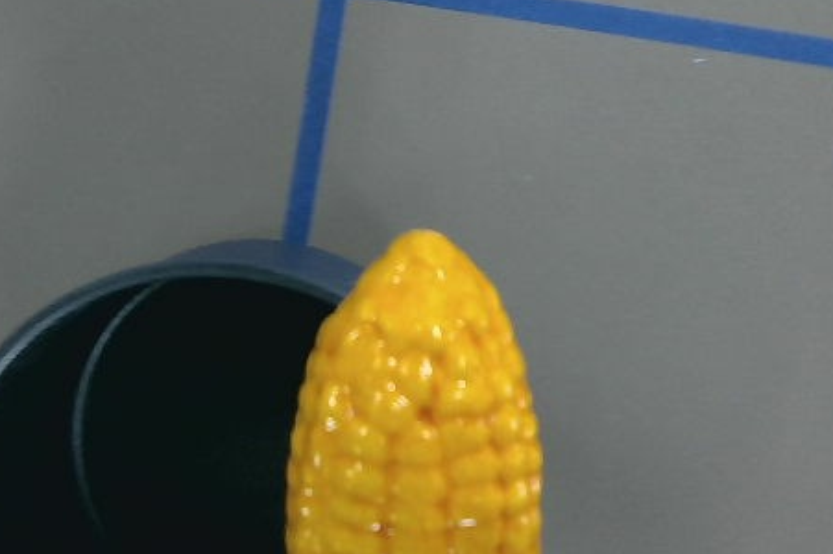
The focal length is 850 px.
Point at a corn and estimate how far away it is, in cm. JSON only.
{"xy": [416, 451], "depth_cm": 15.3}
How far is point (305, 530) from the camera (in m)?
0.157
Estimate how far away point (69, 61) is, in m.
0.326
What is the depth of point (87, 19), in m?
0.325
